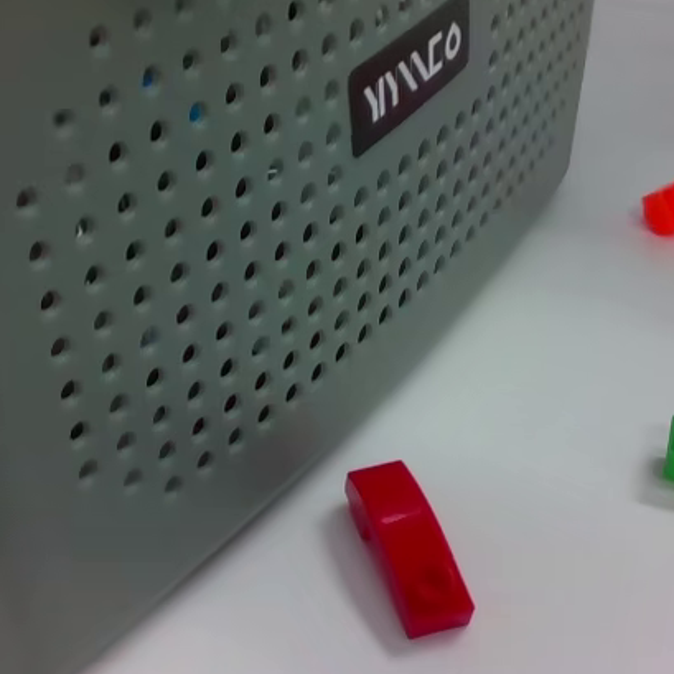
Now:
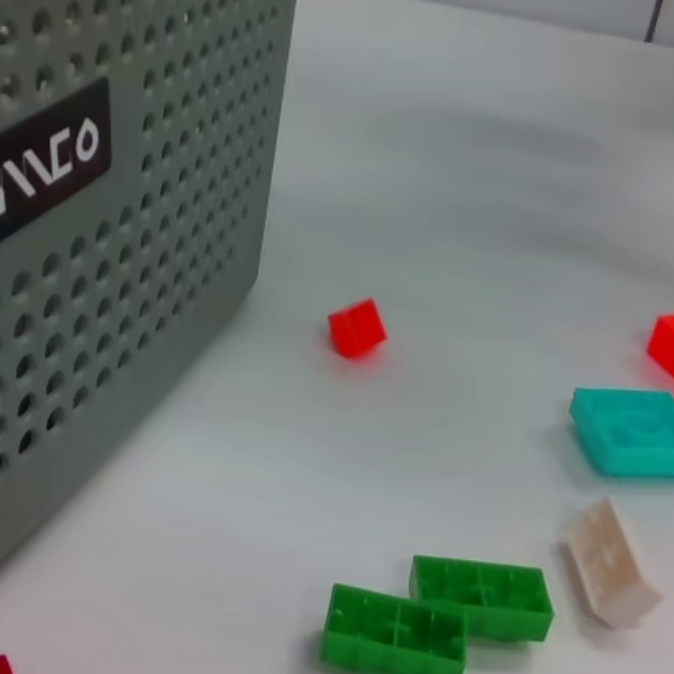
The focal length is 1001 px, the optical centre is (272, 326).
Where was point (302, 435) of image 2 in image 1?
[624, 303]
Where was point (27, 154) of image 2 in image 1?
[413, 55]
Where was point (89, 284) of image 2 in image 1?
[449, 166]
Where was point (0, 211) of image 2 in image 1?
[394, 104]
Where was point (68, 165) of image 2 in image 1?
[439, 63]
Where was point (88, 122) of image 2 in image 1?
[454, 25]
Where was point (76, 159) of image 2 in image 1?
[445, 57]
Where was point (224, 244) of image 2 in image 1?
[546, 133]
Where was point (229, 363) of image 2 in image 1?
[548, 244]
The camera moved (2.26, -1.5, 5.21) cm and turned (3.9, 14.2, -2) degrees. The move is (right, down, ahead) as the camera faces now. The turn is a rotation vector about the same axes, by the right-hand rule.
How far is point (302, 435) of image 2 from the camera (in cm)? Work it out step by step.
In image 1: (624, 303)
Lens distortion: small
With the camera's turn undone = (624, 303) rotated by (-3.9, -14.2, 2) degrees = (362, 378)
Parallax in x = 362 - 302 = 60 px
Pixels from centre = 362 - 272 = 90 px
Depth = (focal length · move right - pixels from centre · move ahead) / parallax = (1001 · 2.26 - 90 · 5.21) / 60 = (2262.26 - 468.9) / 60 = 1793.36 / 60 = 29.9 cm
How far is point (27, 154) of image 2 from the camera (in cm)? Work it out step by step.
In image 1: (413, 55)
Lens distortion: small
With the camera's turn undone = (413, 55) rotated by (-3.9, -14.2, 2) degrees = (171, 129)
Parallax in x = 171 - 27 = 144 px
Pixels from centre = 171 - 272 = -101 px
Depth = (focal length · move right - pixels from centre · move ahead) / parallax = (1001 · 2.26 - (-101) · 5.21) / 144 = (2262.26 - (-526.21)) / 144 = 2788.47 / 144 = 19.4 cm
